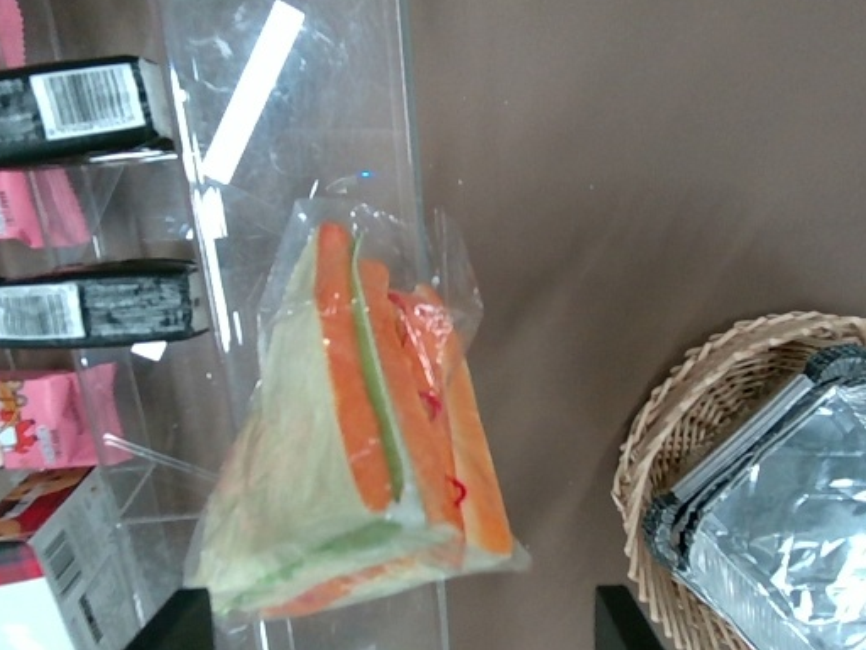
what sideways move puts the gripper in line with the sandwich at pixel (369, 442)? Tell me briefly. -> Should be 1 centimeter left.
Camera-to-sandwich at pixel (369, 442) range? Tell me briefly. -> Approximately 15 centimeters.
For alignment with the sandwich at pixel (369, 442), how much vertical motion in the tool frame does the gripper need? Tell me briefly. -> 4 centimeters up relative to the gripper axis.
